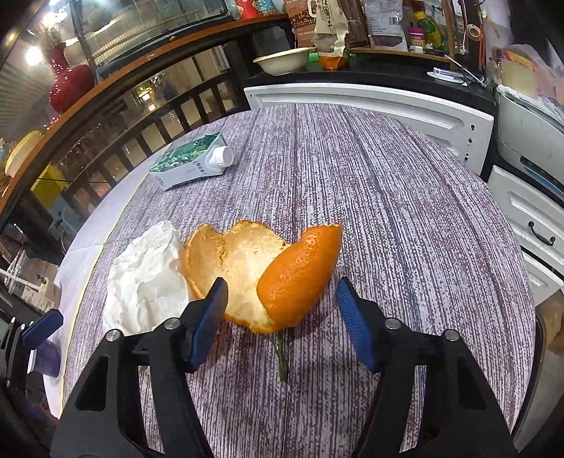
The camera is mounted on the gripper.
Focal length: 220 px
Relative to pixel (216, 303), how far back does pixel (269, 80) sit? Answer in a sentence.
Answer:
Pixel (269, 80) sits deeper in the scene than pixel (216, 303), by 0.492 m.
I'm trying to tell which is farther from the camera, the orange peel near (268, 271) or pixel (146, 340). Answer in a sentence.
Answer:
Of the orange peel near (268, 271) and pixel (146, 340), the one with the larger depth is the orange peel near (268, 271).
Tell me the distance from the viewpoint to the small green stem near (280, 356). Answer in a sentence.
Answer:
In camera coordinates, the small green stem near (280, 356) has a depth of 0.124 m.
